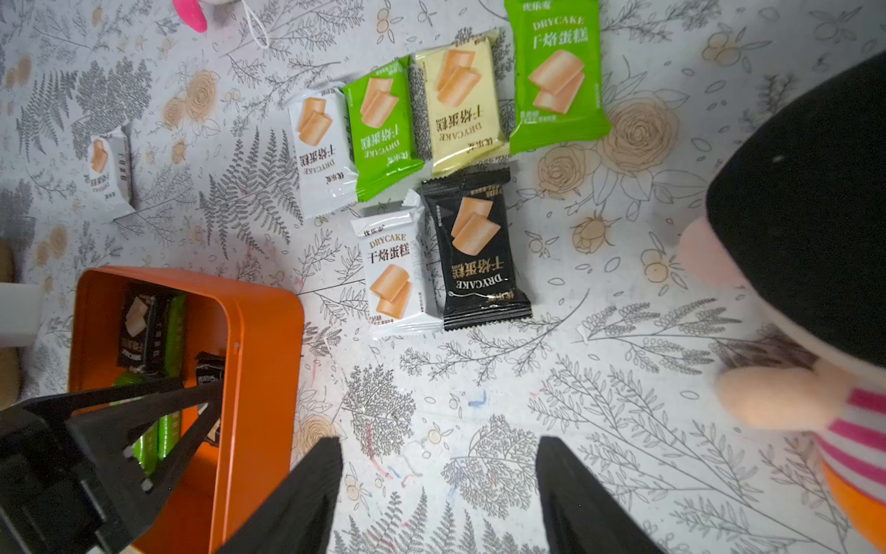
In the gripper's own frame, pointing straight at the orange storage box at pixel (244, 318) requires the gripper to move down.
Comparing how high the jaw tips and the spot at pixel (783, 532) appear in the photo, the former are higher.
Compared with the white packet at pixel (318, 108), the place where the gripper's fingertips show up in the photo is lower.
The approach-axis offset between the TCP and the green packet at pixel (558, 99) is 12.7 cm.
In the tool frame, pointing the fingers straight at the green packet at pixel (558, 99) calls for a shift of 6.3 cm right and 9.3 cm up.
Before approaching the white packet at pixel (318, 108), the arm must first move 8.9 cm left and 8.9 cm up.
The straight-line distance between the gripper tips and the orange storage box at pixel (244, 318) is 16.5 cm.
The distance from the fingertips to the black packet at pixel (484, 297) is 10.0 cm.
